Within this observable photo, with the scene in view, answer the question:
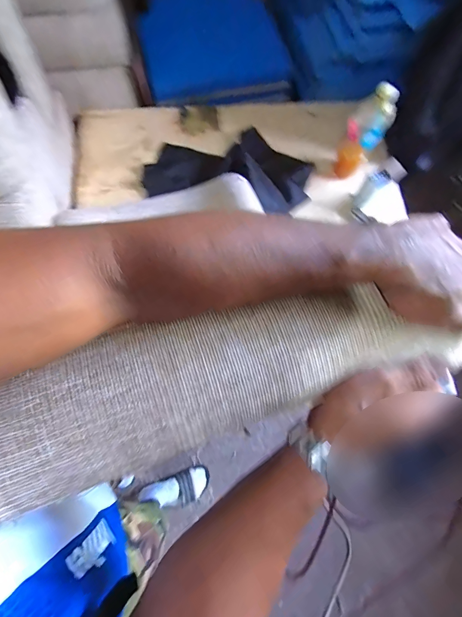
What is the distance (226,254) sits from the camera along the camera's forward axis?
234 mm

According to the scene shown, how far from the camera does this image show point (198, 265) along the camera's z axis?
23.1 centimetres

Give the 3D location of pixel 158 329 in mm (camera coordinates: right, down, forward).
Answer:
(-59, 17, 267)

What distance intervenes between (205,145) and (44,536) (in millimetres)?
983

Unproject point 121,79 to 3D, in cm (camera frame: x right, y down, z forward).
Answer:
(-33.1, -68.7, 97.7)

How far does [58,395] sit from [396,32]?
1.12m

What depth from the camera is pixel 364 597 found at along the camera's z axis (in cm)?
107.2

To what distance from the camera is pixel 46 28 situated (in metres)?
0.81

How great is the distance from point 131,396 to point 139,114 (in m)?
1.02

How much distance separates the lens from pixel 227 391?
0.26 metres

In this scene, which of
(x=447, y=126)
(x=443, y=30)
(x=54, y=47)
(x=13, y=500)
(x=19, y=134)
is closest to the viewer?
(x=13, y=500)

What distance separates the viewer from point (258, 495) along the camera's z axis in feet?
0.92

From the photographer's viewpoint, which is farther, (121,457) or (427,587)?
(427,587)

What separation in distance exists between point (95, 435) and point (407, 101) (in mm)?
1070

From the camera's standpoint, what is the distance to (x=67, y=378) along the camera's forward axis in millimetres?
248

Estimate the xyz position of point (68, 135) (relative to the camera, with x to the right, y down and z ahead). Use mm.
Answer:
(-442, -472, 884)

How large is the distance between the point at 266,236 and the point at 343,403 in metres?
0.15

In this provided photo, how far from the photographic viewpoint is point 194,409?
25.9 cm

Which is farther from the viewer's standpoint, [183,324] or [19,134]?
[19,134]

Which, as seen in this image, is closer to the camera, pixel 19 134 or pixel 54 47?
pixel 19 134

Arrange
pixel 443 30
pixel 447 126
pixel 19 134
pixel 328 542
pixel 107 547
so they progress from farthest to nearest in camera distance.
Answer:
pixel 328 542 → pixel 447 126 → pixel 443 30 → pixel 19 134 → pixel 107 547

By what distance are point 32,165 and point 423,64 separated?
952mm

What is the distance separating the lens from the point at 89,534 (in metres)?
0.38
